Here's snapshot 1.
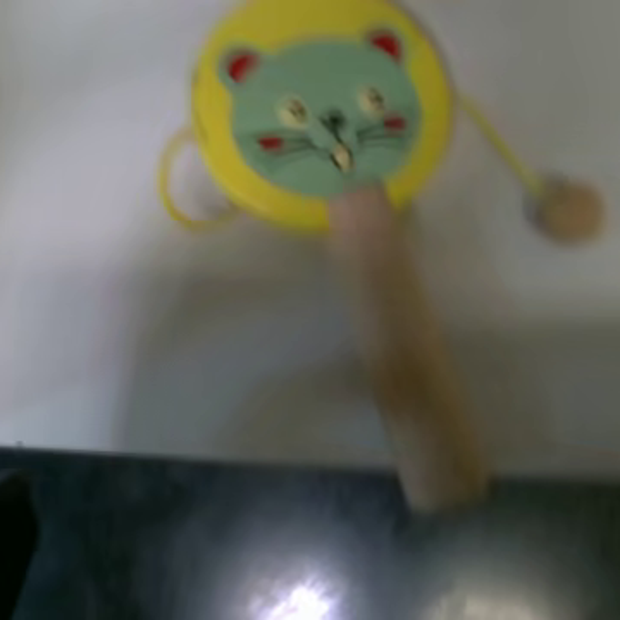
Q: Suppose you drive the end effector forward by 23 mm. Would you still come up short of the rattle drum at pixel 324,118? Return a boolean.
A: true
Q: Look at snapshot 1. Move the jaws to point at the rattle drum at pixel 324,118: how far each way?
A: 4 mm to the right / 58 mm up
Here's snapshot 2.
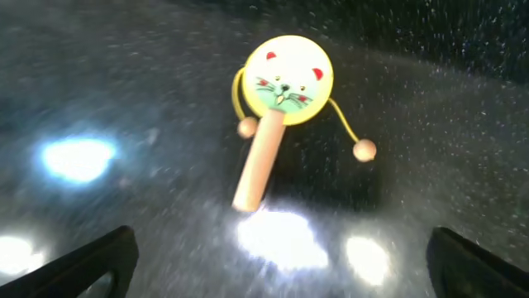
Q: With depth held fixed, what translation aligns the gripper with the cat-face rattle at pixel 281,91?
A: 8 mm to the right / 37 mm up
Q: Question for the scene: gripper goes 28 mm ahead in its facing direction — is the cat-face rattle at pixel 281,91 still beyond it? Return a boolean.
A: true
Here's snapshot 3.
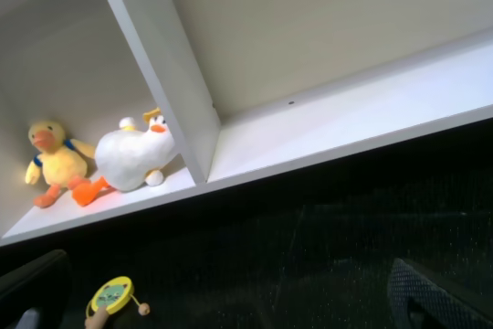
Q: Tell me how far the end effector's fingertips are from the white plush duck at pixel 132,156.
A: about 273 mm
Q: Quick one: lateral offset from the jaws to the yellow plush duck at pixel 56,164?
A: 244 mm to the left
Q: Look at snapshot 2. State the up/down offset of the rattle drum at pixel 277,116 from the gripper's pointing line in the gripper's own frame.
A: 26 mm up
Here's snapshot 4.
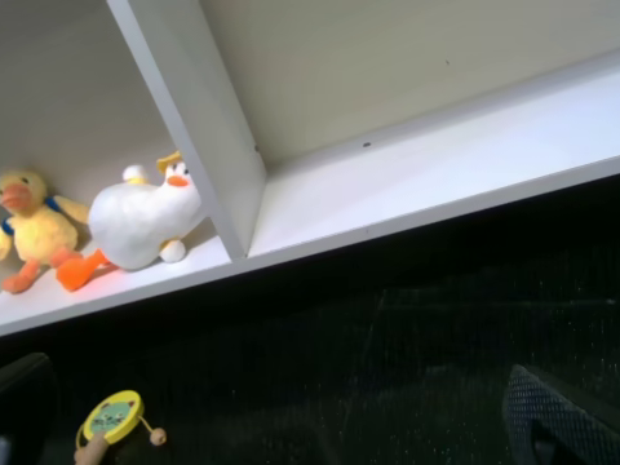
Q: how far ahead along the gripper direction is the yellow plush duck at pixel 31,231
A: about 323 mm
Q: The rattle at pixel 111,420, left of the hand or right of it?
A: left
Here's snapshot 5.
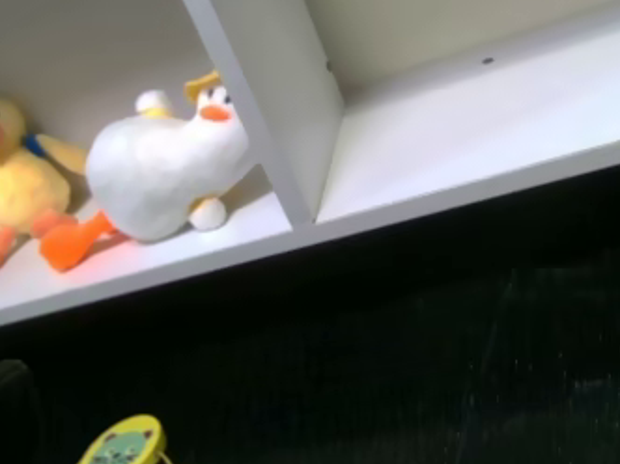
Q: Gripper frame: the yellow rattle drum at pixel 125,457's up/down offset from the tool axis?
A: 213 mm down
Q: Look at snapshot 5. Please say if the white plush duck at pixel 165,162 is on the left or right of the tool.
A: left
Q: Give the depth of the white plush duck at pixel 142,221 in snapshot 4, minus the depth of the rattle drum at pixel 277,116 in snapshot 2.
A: 208 mm
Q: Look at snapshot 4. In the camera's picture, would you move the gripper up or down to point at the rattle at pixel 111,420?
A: down
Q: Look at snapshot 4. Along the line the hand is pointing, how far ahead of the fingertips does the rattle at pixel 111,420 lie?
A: about 157 mm
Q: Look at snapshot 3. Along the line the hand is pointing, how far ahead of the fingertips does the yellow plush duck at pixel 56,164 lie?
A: about 324 mm
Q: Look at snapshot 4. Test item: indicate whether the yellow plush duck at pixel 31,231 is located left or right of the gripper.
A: left
